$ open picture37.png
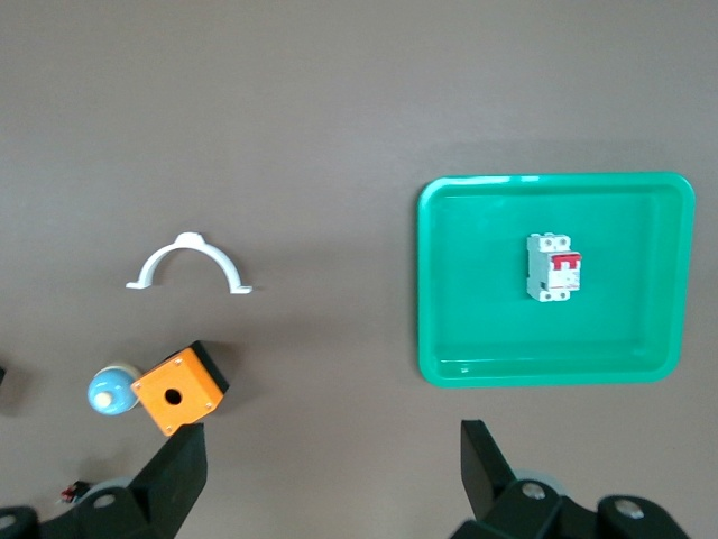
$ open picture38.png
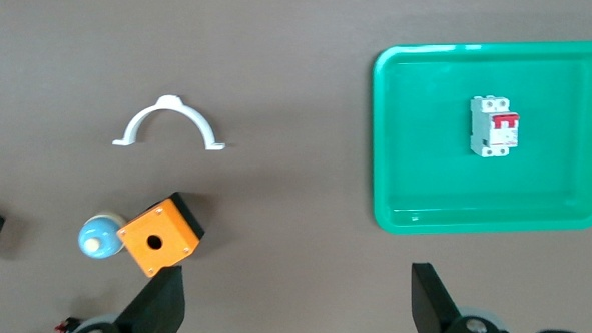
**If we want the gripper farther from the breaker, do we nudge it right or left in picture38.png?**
Left.

